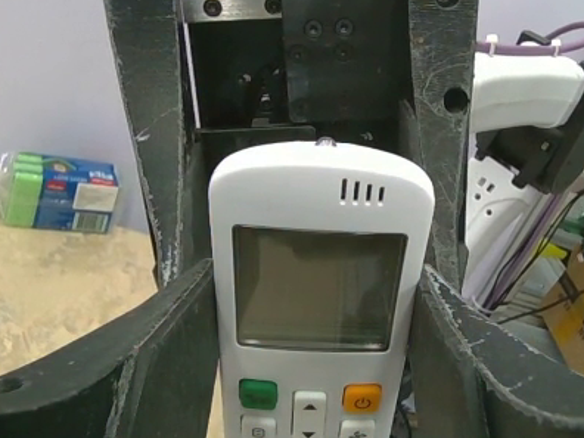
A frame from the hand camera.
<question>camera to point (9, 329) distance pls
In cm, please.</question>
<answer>The camera is 61.3 cm from point (9, 329).</answer>
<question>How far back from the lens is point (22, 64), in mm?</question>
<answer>Its depth is about 751 mm.</answer>
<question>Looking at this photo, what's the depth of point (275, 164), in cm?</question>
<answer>It's about 11.4 cm away.</answer>
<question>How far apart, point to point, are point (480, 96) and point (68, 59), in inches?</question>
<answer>I get 22.5 in.</answer>
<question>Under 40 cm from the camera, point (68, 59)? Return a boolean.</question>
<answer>false</answer>
